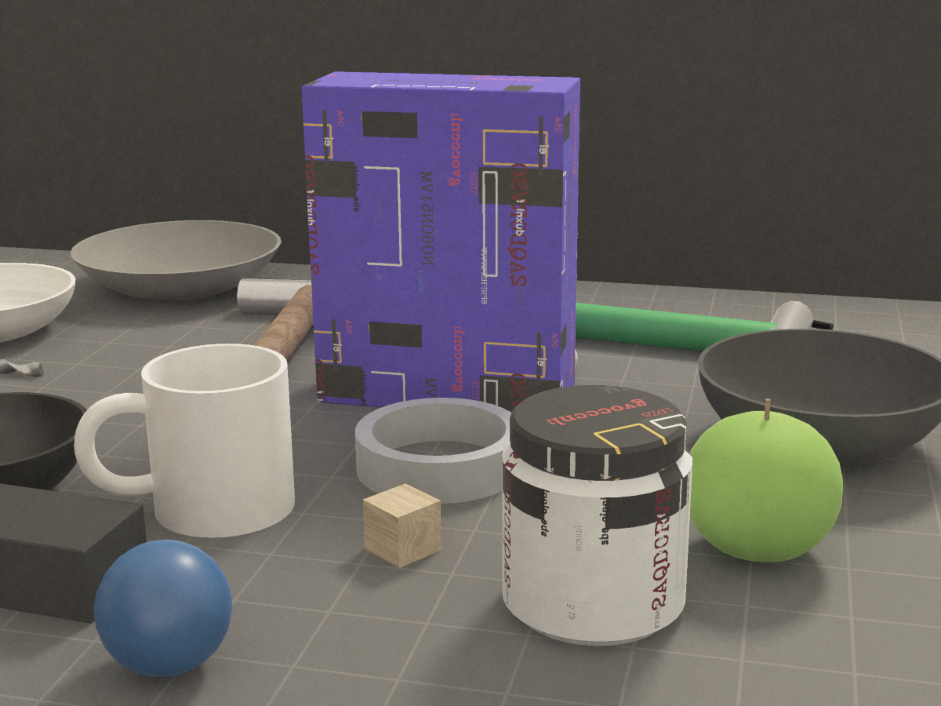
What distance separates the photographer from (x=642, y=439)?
22.40 inches

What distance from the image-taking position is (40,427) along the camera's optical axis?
77.8 centimetres

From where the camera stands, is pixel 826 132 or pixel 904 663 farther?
pixel 826 132

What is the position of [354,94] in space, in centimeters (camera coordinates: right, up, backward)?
(-6.8, 15.2, -79.5)

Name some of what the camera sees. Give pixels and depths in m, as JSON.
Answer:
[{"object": "jar", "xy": [596, 514], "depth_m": 0.565}]

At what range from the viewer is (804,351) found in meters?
0.85

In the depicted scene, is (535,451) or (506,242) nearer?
(535,451)

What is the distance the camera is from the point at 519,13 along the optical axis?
4.306ft

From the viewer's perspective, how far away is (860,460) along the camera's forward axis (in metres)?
0.75

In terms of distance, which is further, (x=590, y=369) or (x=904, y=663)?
(x=590, y=369)

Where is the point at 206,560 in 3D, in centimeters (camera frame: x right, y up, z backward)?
(-11.0, -8.7, -56.6)

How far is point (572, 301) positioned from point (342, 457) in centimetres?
17.9

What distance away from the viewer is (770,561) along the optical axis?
649mm

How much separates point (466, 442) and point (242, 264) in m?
0.32

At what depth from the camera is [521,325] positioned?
2.689ft

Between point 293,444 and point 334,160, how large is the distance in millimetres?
171

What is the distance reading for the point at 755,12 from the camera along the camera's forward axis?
1262mm

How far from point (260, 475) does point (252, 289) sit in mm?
361
